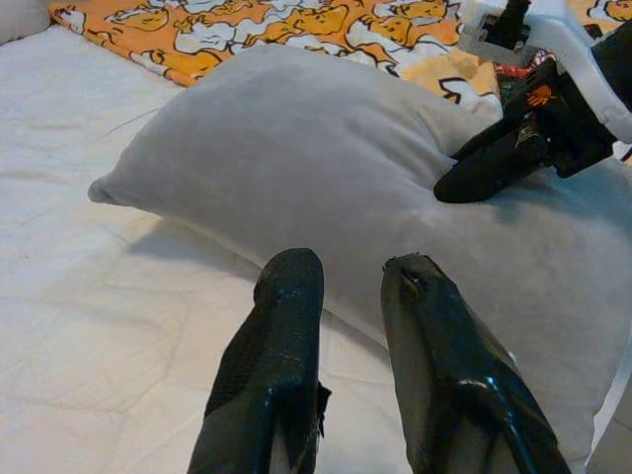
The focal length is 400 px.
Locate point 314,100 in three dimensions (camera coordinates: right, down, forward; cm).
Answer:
(-0.3, -10.5, 30.2)

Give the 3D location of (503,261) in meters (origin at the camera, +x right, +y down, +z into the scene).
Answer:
(0.113, 0.013, 0.247)

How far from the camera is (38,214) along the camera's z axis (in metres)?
0.45

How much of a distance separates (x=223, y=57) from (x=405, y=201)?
58.8 cm

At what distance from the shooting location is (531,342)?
0.23m

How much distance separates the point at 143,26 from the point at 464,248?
885 mm

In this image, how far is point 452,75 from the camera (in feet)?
1.63

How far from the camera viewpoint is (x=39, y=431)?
0.28 m

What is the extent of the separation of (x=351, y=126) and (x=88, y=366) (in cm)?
27.2

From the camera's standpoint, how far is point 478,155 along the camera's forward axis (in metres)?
0.26

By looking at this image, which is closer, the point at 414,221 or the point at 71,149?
the point at 414,221

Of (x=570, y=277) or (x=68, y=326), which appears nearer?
(x=570, y=277)

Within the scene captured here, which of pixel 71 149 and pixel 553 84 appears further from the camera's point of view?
pixel 71 149

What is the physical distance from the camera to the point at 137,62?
74.1cm

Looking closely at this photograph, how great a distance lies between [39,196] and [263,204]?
0.34 meters

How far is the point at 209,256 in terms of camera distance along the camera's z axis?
39.2 cm

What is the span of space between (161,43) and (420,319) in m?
0.87

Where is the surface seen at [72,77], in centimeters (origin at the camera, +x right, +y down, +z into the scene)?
(-44.0, -29.0, 71.5)

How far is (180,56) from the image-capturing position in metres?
0.73

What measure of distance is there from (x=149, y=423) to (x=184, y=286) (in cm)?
12.0

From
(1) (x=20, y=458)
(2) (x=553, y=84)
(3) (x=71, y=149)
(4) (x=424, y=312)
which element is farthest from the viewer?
(3) (x=71, y=149)

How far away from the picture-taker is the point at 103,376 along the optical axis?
12.10 inches

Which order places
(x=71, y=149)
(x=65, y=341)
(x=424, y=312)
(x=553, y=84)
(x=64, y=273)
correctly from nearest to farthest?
(x=424, y=312) → (x=553, y=84) → (x=65, y=341) → (x=64, y=273) → (x=71, y=149)
